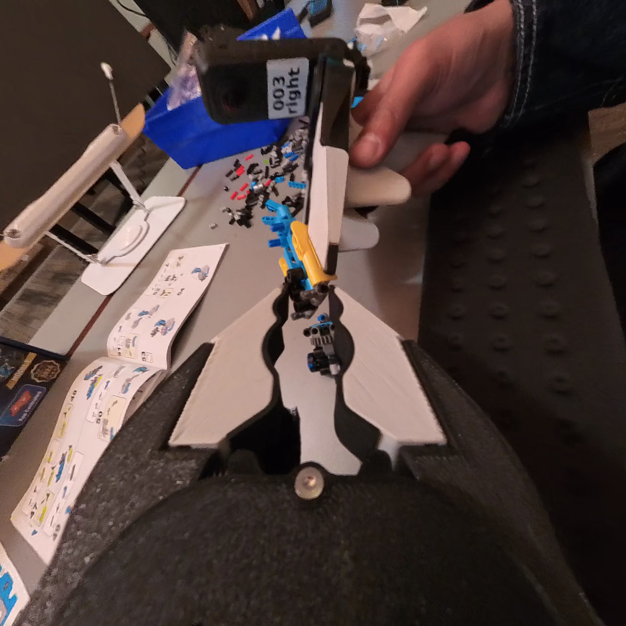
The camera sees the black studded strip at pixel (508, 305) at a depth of 16.3 centimetres.
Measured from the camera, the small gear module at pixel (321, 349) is 19.9 centimetres away.
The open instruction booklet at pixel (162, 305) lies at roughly 34.9 centimetres from the camera.
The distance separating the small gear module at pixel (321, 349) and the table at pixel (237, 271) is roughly 18.6 centimetres.
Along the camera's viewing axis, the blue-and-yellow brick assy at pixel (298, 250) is 14.3 centimetres out.
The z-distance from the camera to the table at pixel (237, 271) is 33.2 centimetres.
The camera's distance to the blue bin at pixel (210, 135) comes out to 47.6 centimetres.
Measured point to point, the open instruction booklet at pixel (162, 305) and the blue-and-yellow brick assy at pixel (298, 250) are 28.2 centimetres apart.
